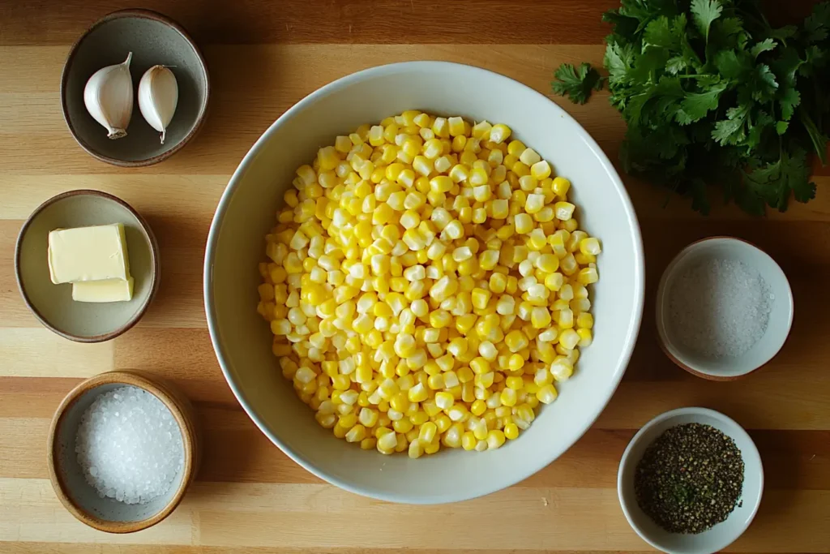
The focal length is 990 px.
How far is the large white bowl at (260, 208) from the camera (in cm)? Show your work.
Edges: (417, 61), (420, 505)
Actual size ≈ 23.0 cm
Size in pixels = √((420 − 417)² + (505 − 61)²) = 444 px
Distance = focal length × actual size / size in pixels = 990 × 23.0 / 444 = 51.3 cm
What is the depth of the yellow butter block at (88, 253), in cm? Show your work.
Edges: (48, 253), (127, 253)
Actual size ≈ 4.3 cm
Size in pixels = 127 − 48 = 79 px
Distance = focal length × actual size / size in pixels = 990 × 4.3 / 79 = 53.9 cm
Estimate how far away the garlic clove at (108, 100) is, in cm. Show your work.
Edges: (131, 52), (111, 138)
Actual size ≈ 4.8 cm
Size in pixels = √((131 − 111)² + (138 − 52)²) = 88 px
Distance = focal length × actual size / size in pixels = 990 × 4.8 / 88 = 54.0 cm
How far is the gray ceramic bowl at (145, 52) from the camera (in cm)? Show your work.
Edges: (134, 8), (134, 167)
Actual size ≈ 8.8 cm
Size in pixels = 167 − 8 = 159 px
Distance = focal length × actual size / size in pixels = 990 × 8.8 / 159 = 54.8 cm
